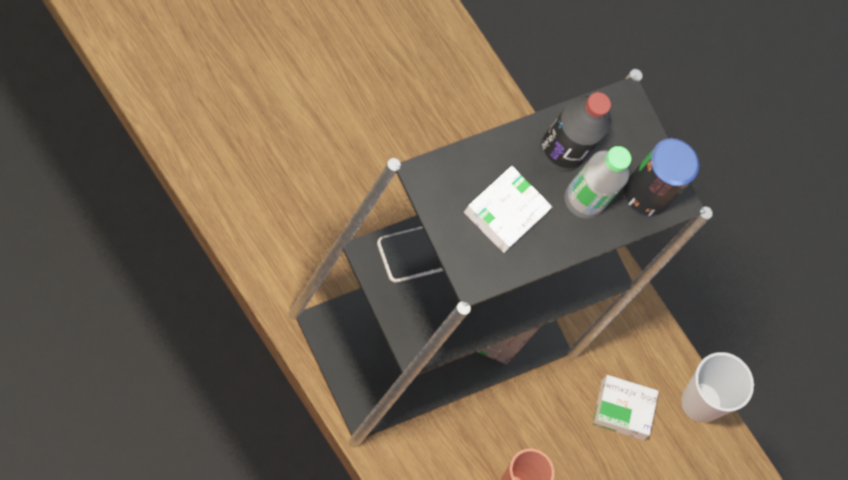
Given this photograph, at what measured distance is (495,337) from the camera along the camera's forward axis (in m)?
4.429

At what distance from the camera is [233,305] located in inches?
211.53

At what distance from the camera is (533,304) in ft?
14.638

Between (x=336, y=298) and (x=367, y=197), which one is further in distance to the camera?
(x=336, y=298)

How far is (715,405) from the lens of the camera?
15.816 feet

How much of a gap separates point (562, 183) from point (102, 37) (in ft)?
3.019

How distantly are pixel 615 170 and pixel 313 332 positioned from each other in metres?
0.784

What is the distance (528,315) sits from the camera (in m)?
4.454

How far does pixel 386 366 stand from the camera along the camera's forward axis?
4.701 meters

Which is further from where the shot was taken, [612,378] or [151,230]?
[151,230]

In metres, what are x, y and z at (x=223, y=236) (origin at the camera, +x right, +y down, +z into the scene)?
(-0.302, -0.005, 4.713)

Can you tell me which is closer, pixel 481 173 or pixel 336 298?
pixel 481 173

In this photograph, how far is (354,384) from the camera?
4.677m

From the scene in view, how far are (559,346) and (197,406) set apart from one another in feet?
2.583

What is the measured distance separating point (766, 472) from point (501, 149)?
0.887 meters

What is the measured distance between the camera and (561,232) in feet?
13.687

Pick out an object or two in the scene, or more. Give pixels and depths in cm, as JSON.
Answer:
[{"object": "bottle", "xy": [576, 132], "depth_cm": 409.5}, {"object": "cup", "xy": [717, 388], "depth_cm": 482.1}]

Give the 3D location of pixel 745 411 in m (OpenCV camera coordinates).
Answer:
(0.570, 0.304, 5.552)
